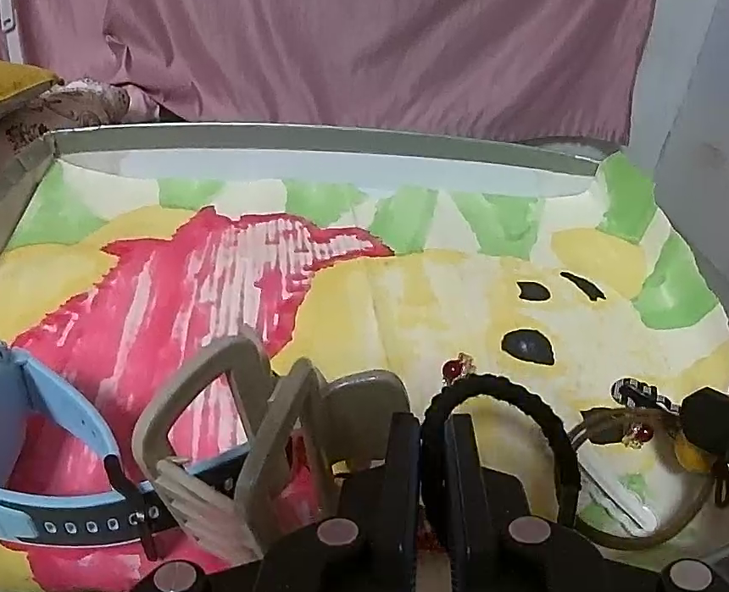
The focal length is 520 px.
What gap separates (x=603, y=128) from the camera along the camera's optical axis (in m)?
1.22

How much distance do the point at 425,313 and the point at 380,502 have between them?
0.430 feet

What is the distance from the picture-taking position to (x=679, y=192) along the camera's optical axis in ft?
4.08

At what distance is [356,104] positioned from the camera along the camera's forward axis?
118.6 centimetres

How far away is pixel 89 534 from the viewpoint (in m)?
0.11

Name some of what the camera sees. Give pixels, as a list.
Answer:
- black hair tie (556, 428)

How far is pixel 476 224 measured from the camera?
0.28 m

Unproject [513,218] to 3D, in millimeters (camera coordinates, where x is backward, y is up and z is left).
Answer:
(-287, 44, -84)

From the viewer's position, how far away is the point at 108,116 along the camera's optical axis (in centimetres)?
81.4

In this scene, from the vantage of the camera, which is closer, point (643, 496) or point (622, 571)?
point (622, 571)

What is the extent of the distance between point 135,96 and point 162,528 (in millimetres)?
1036

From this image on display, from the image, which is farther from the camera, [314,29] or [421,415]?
[314,29]

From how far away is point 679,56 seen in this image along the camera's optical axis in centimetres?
110.6

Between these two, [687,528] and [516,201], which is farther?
[516,201]

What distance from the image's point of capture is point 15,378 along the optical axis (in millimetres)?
131

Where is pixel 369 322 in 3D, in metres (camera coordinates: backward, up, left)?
(-0.206, -0.010, -0.002)

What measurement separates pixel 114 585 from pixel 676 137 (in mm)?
1557

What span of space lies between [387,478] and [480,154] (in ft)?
0.81
